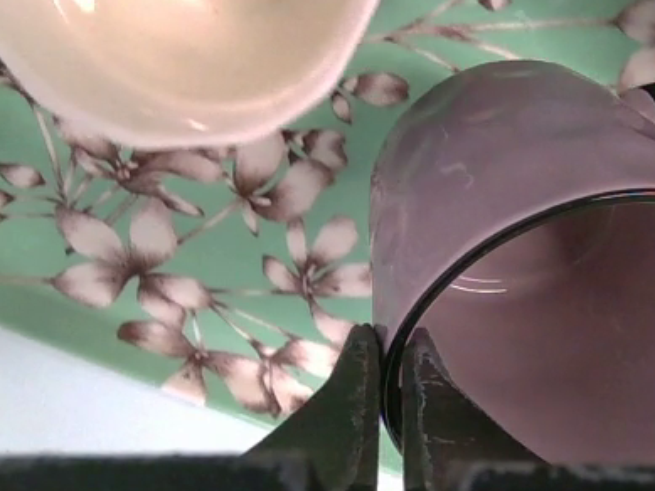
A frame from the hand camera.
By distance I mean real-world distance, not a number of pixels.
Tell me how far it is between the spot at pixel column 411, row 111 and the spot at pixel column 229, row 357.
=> 6.2 inches
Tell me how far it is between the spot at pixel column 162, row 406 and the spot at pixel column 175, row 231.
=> 3.4 inches
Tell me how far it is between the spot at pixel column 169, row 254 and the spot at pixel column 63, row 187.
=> 1.8 inches
